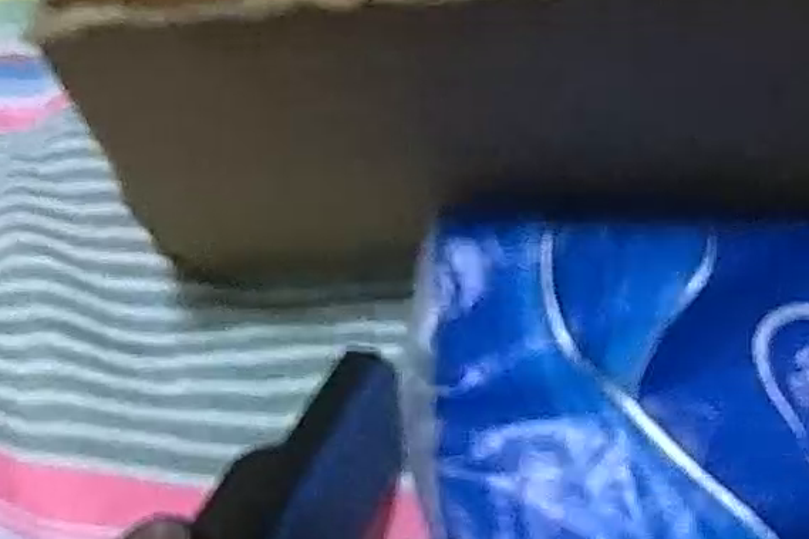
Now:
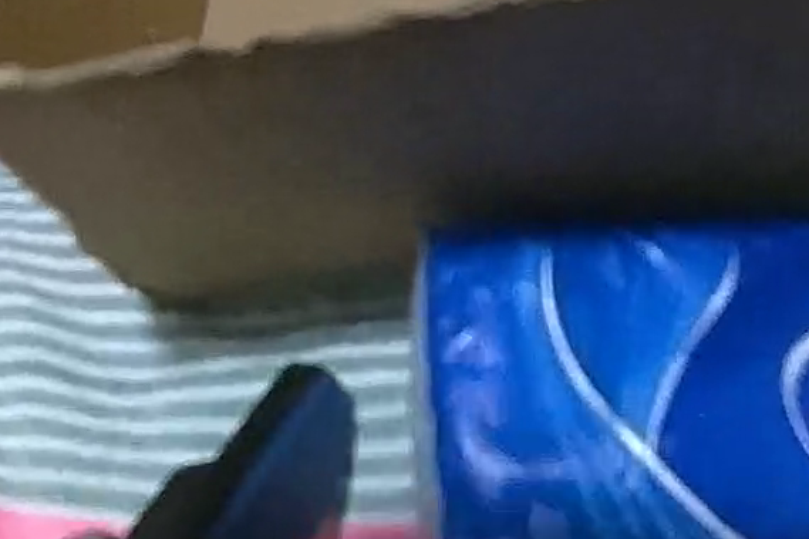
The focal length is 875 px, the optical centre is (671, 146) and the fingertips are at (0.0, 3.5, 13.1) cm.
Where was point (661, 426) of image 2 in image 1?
[644, 381]
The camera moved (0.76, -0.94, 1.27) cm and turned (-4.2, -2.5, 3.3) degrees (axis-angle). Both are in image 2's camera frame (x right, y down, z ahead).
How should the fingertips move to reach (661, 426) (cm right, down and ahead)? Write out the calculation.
In image 1: (644, 381)
Lens distortion: small
With the camera's turn undone = (644, 381) rotated by (4.2, 2.5, -3.3) degrees = (694, 314)
Shift in y = 314 - 426 = -112 px
Pixels from centre = 314 - 146 = 168 px
Depth = (focal length × move down - pixels from centre × move ahead) / shift = (875 × (-0.94) - 168 × 1.27) / (-112) = (-822.5 - 213.36) / (-112) = -1035.86 / (-112) = 9.2 cm
Right of the camera = (x - centre x) × depth / focal length = (661 - 671) × 9.2 / 875 = -0.1 cm
Down from the camera = (y - centre y) × depth / focal length = (426 - 146) × 9.2 / 875 = 2.9 cm
Offset = (right, down, depth) - fingertips = (-0.1, 2.9, 9.2) - (0.0, 3.5, 13.1) = (-0.1, -0.6, -3.9) cm
Is that point where the fingertips would close? maybe
